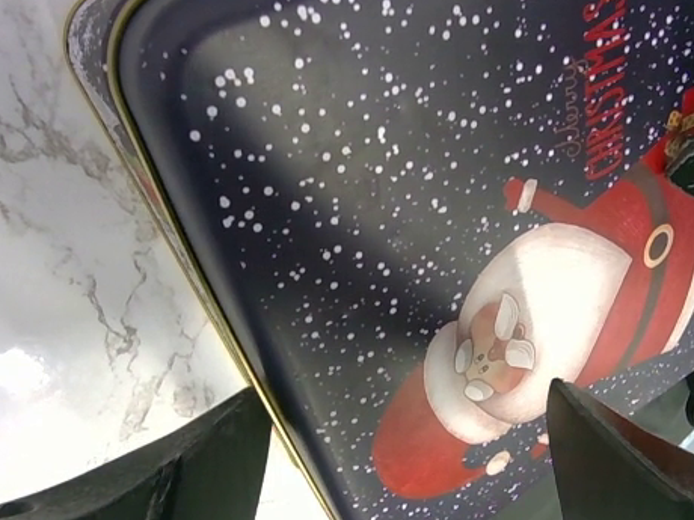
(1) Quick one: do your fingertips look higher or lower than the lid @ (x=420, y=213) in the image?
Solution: Lower.
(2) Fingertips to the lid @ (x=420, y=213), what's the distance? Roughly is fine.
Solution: About 0.05m.
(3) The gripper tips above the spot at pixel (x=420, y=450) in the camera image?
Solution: Yes.
